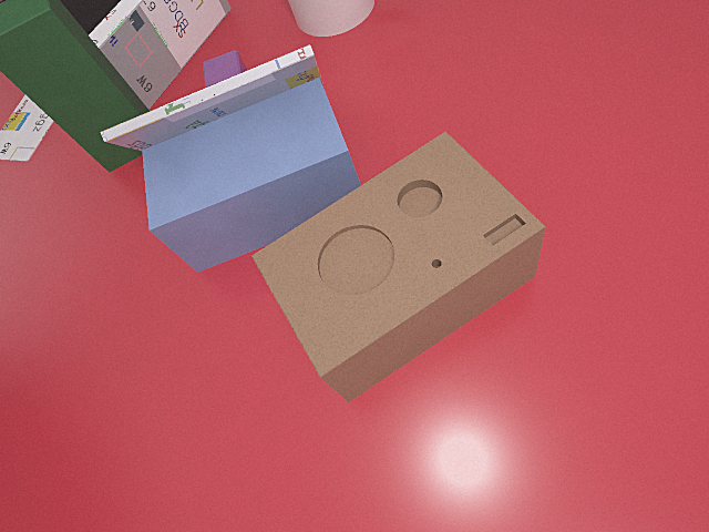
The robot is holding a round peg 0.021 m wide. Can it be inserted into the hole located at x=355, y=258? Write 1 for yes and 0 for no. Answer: 1
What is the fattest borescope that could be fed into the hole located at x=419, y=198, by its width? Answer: 0.022 m.
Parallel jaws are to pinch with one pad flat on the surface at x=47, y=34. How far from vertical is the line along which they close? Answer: 90°.
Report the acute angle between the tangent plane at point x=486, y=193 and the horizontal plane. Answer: 0°.
